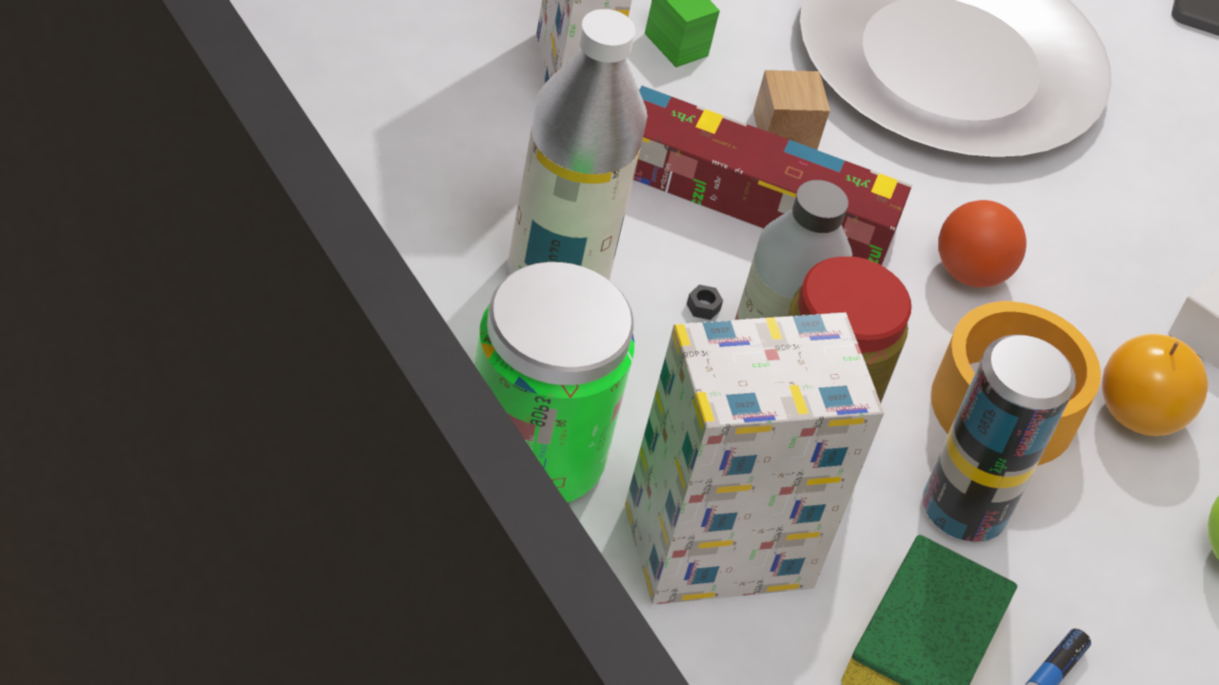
### Give me the depth of the box seen at x=749, y=456. Report lengths in m.
approximately 1.13 m

### What is the depth value of the sponge seen at x=931, y=621 (m)?
approximately 1.20 m

### How far from the camera would you say the block seen at x=682, y=29 is (m)?
approximately 1.49 m

### Please report the distance between the lens and the ball seen at x=982, y=244. Report lengths in m.
approximately 1.38 m

